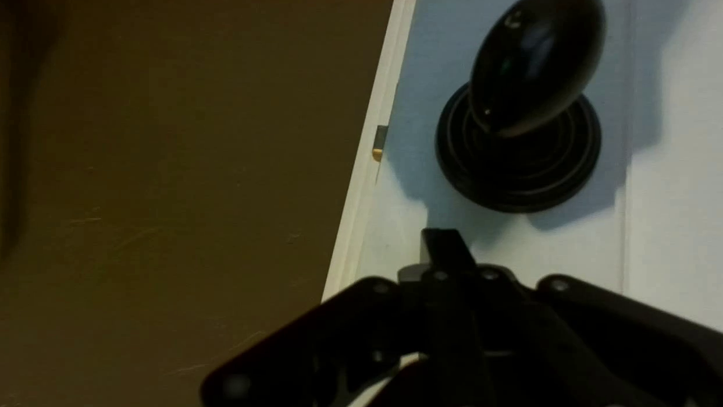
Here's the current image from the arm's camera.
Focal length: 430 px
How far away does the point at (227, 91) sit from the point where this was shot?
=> 47.3 cm
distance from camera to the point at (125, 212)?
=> 45.4 cm
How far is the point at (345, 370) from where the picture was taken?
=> 10.5 cm
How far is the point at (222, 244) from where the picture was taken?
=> 39.6 cm
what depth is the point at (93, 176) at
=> 49.4 cm
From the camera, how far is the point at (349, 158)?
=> 38.7 cm
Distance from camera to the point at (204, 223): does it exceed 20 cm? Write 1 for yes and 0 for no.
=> 1
